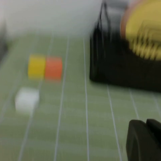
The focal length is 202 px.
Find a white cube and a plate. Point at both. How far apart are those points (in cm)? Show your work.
White cube: at (27, 99), depth ≈ 35.1 cm
Plate: at (150, 33), depth ≈ 55.9 cm
Offset across the image ≈ 34.1 cm
Depth offset = 55.9 − 35.1 = 20.8 cm
Distance = √(offset across the image² + depth offset²) = √(34.1² + 20.8²) = 39.9 cm
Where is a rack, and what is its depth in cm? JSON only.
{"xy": [116, 71], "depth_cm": 44.1}
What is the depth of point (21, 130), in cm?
32.6
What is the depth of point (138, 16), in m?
0.538
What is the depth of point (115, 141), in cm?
32.8
